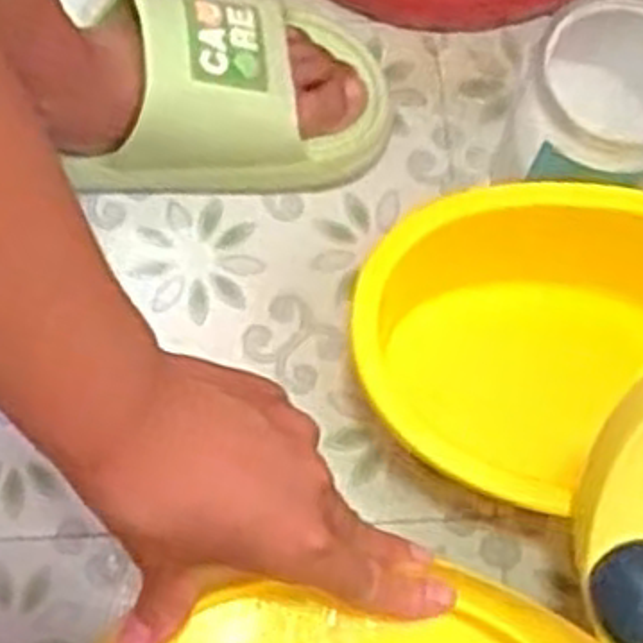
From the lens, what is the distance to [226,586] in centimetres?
45.3

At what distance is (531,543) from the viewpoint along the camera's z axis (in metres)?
0.628

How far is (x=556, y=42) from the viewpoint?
632 millimetres

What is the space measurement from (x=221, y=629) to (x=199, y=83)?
0.288 meters

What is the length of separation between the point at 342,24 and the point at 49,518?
335 millimetres

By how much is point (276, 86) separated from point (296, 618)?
300mm

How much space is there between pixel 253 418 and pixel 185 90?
259mm

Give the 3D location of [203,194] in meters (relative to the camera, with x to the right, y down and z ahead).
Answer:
(-0.068, -0.073, 0.682)

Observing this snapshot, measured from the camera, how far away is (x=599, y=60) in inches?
24.79

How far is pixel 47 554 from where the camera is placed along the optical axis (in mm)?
613

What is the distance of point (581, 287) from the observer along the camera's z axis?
0.654 m

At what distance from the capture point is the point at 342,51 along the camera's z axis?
682 millimetres

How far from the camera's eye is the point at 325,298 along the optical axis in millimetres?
667

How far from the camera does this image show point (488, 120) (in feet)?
2.332

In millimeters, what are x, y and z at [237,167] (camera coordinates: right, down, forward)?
(-47, -85, 655)

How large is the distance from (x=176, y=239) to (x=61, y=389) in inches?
13.59

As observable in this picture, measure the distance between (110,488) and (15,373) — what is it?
61 mm

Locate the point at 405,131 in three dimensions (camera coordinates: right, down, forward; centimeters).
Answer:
(4.8, -11.1, 69.9)
